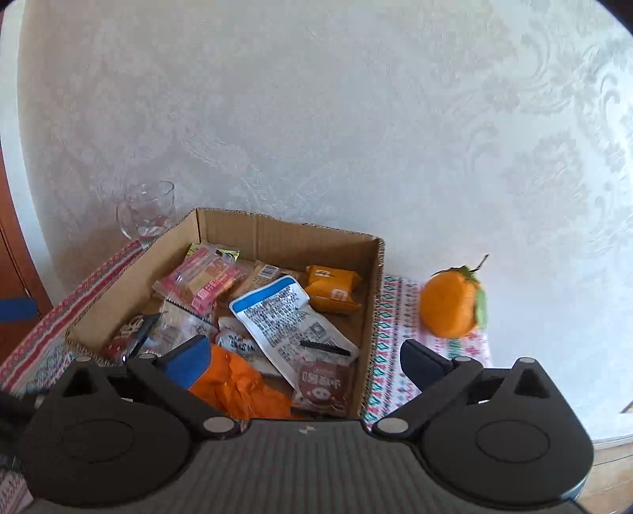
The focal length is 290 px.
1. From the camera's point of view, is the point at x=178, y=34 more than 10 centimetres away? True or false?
True
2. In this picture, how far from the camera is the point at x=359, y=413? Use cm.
17.3 centimetres, roughly.
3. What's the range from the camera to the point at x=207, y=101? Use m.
Approximately 0.339 metres.
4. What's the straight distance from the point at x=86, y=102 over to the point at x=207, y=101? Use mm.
Roughly 296 millimetres.
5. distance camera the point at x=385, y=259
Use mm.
Depth: 405 millimetres.
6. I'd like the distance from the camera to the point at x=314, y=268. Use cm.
I'd say 34.9 centimetres.
